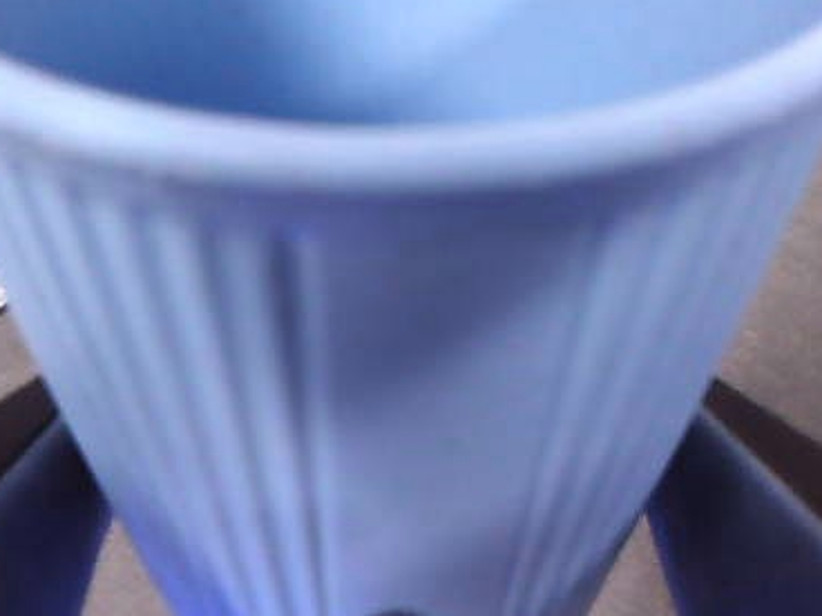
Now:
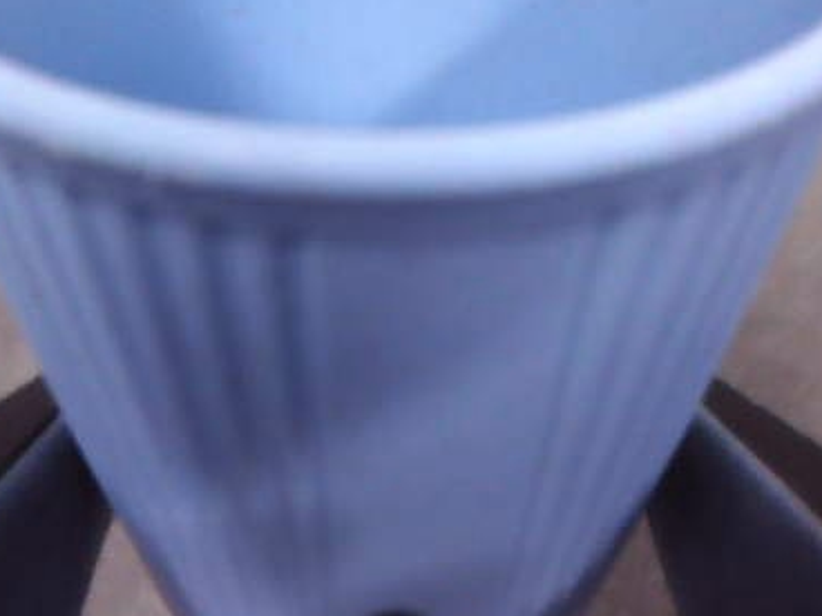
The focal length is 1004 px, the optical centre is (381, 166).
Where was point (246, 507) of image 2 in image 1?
moved
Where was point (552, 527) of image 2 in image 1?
moved
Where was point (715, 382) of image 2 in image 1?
on the gripper
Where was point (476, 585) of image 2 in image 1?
moved
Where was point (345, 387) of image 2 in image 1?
moved
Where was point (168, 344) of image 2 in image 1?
on the gripper
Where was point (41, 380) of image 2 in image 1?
on the gripper
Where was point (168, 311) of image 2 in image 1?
on the gripper
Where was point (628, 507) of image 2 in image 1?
on the gripper
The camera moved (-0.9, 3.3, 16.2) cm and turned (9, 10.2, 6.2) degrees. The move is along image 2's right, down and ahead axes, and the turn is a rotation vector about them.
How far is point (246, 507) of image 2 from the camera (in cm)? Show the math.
In image 1: it moved, so can't triangulate
Estimated depth ≈ 7.6 cm
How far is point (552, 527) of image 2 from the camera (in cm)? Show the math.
In image 1: it moved, so can't triangulate
Estimated depth ≈ 8.1 cm
